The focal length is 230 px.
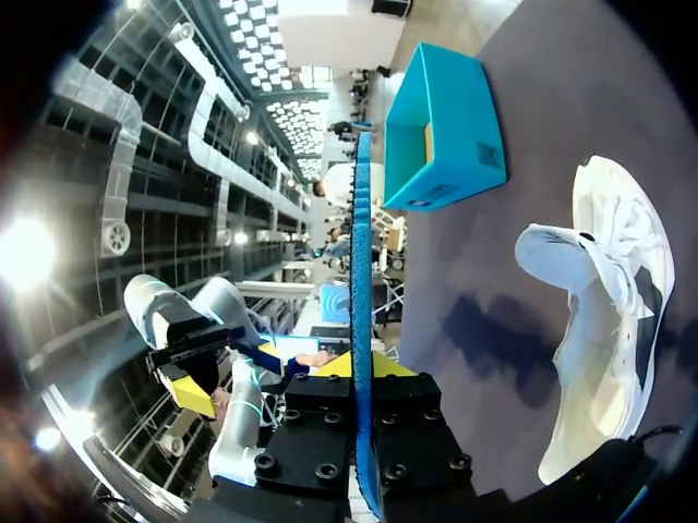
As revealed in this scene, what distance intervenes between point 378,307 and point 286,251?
575.4cm

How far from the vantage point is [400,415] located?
69 millimetres

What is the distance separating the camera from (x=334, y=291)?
9.833ft

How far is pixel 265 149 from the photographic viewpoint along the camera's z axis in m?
6.787

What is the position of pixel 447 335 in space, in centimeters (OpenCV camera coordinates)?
(20.5, 16.5, 52.1)

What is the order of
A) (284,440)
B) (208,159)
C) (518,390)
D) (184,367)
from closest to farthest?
(284,440)
(184,367)
(518,390)
(208,159)

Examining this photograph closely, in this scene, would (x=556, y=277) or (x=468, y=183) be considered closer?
(x=556, y=277)

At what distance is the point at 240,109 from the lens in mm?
5075

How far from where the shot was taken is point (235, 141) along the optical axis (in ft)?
17.759

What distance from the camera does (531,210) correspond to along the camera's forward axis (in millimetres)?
261

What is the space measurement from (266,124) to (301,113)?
1395 millimetres

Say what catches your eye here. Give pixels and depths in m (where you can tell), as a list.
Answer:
- insole (360, 271): 0.086 m
- shoe (605, 316)

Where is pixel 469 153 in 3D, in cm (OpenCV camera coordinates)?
(16.1, -17.6, 29.3)

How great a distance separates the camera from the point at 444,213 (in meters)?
0.560

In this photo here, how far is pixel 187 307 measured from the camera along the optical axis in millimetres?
240

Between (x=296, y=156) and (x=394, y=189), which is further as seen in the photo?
(x=296, y=156)

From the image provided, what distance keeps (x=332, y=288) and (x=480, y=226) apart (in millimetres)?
2740

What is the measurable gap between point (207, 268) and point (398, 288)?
5.530m
